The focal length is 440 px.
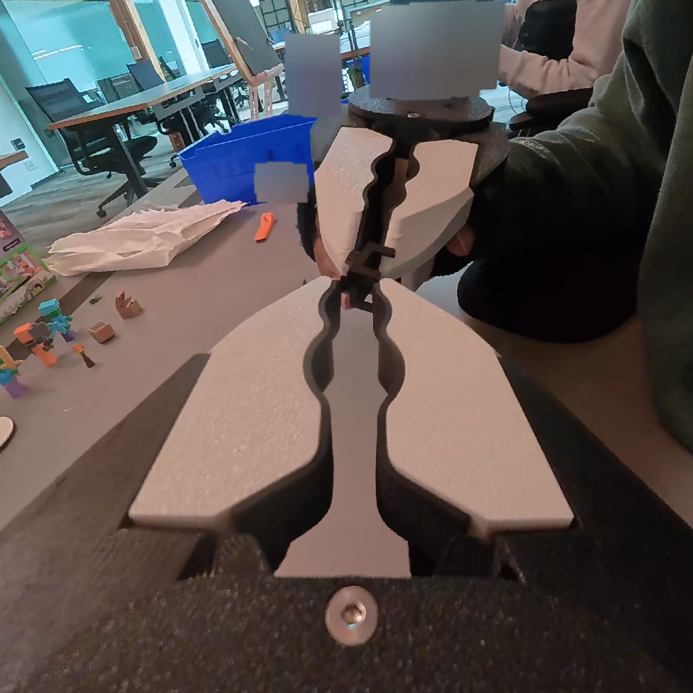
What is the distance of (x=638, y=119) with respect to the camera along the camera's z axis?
30.7 cm

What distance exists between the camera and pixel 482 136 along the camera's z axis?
0.635ft

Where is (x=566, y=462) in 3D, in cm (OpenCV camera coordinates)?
(3.6, 1.9, 7.3)

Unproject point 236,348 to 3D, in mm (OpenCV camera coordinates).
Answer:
(-24, 0, 97)

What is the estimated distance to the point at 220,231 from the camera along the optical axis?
63.6cm

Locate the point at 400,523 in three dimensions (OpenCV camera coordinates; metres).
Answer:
(0.009, 0.029, 0.075)

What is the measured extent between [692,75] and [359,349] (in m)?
0.26

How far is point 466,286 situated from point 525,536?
31.3 centimetres

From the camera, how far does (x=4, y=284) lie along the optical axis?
0.55 m

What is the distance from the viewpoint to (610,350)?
280 mm

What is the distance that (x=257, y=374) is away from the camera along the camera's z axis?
0.09 metres

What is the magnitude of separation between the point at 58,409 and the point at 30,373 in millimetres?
91

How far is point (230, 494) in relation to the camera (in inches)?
2.68

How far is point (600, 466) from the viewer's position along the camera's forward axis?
0.236 feet

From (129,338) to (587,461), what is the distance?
0.45 m

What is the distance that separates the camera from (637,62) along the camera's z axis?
0.28 metres

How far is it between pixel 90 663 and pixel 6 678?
0.035 feet

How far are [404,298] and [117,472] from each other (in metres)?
0.07
